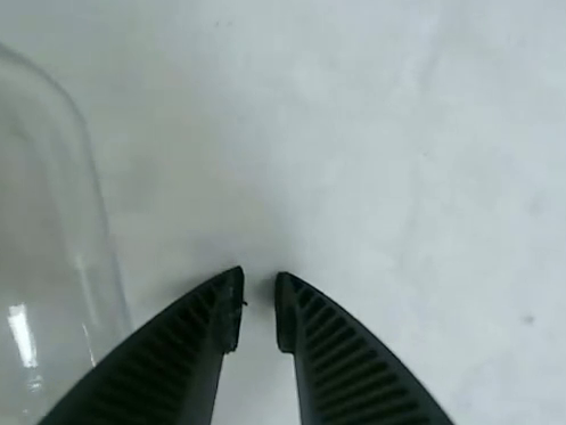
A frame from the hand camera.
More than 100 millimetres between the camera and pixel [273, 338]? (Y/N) Y
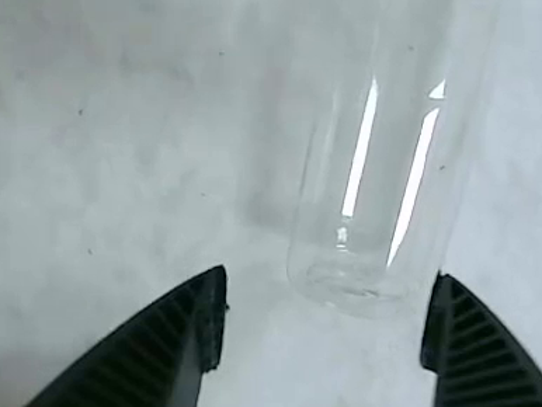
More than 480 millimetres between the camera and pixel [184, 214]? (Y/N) N
